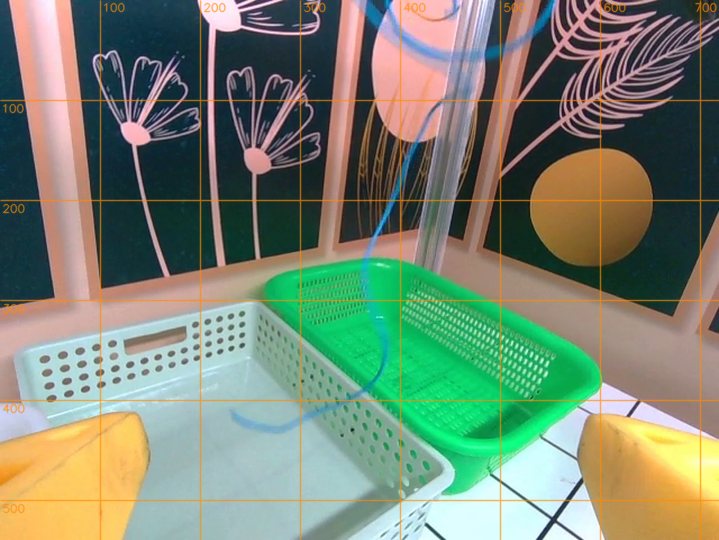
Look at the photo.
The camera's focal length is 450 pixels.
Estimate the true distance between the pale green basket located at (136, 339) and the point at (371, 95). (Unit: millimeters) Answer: 458 millimeters
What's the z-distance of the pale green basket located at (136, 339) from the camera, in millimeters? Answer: 482 millimeters
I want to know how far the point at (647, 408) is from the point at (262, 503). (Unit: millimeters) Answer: 520 millimeters
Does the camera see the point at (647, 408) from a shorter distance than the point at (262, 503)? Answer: nope
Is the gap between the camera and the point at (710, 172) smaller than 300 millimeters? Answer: nope
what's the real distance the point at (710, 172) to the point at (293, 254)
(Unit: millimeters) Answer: 563 millimeters
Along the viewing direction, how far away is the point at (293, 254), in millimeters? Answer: 659 millimeters
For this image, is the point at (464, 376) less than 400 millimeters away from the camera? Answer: nope
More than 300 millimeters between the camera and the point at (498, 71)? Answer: yep
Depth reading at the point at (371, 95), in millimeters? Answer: 655 millimeters
